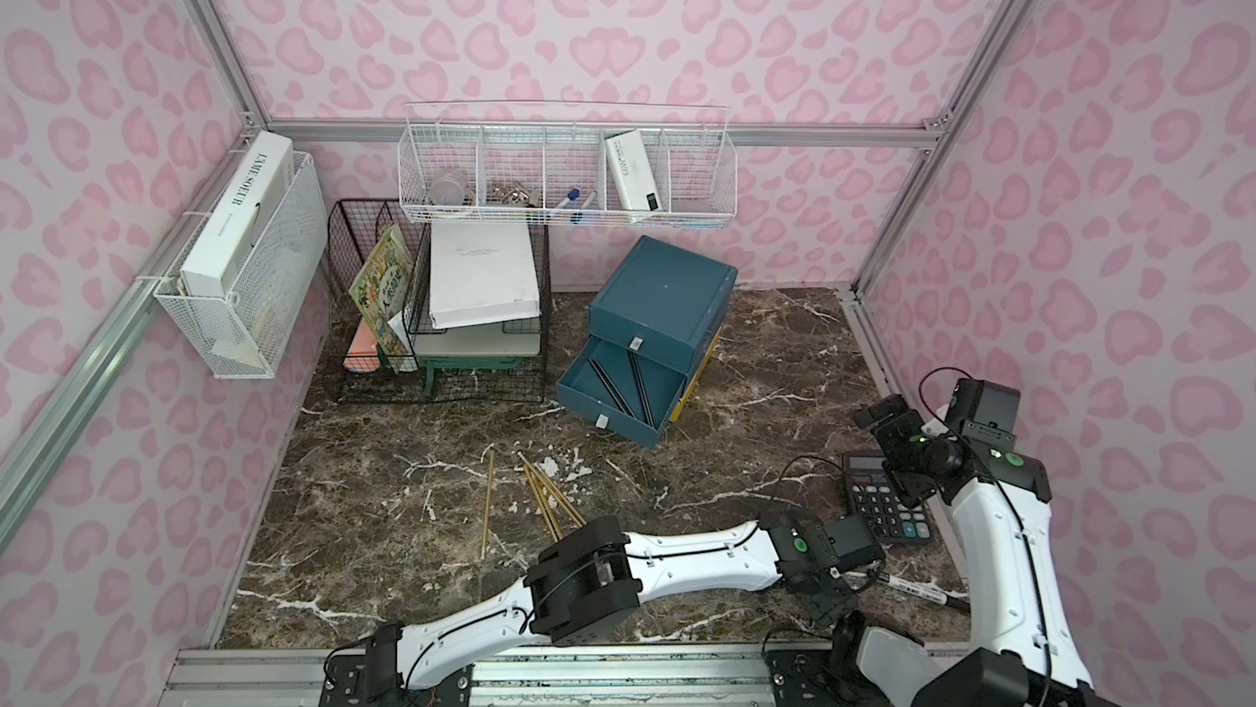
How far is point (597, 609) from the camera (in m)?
0.529
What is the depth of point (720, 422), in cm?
101.7
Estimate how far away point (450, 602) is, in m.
0.822
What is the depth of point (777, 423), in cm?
101.1
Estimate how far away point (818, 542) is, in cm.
65.7
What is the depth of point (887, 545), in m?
0.865
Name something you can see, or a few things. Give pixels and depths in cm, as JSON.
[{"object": "black pencils in drawer", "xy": [616, 397], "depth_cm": 95.1}, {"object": "green stool frame", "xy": [429, 364], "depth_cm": 97.7}, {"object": "colorful picture book", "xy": [379, 291], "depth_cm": 100.0}, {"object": "white paper stack", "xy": [483, 276], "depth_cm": 90.7}, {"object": "white small box", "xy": [627, 150], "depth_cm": 92.6}, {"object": "black wire file rack", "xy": [420, 310], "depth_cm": 94.9}]
